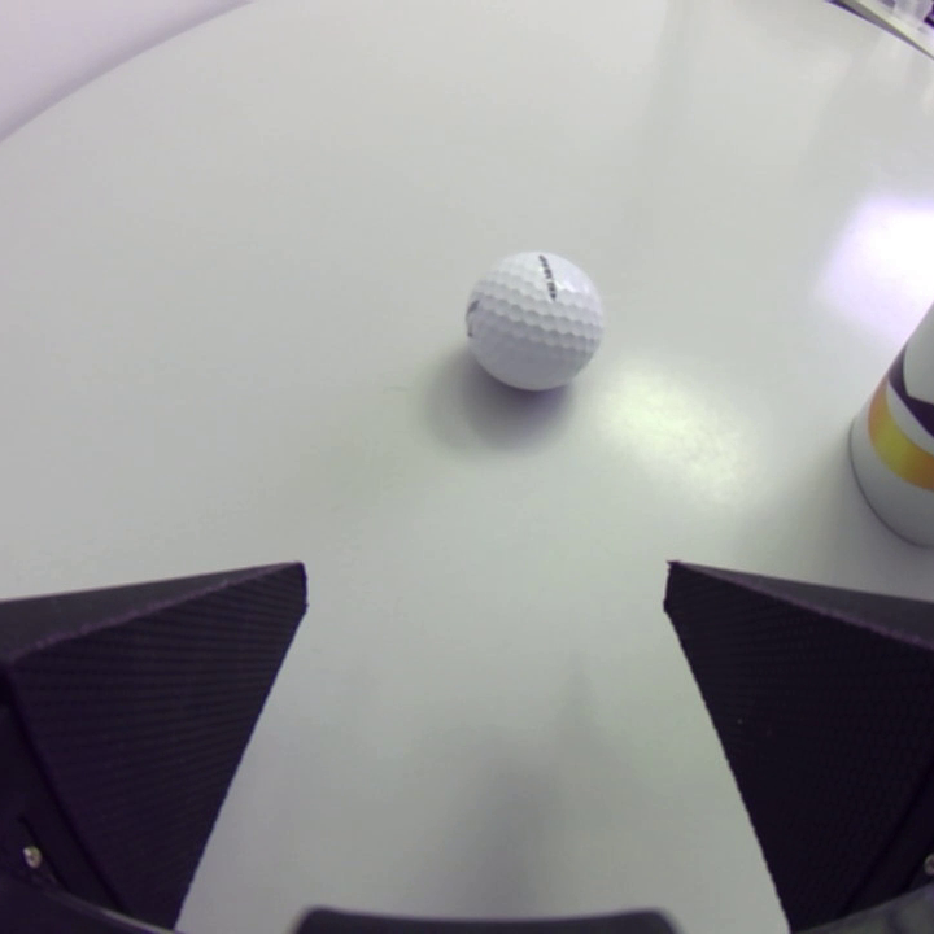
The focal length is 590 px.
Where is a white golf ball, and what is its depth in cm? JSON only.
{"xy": [533, 309], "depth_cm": 16.4}
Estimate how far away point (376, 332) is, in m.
0.206
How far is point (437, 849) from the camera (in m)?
0.123
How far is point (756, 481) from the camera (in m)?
0.182
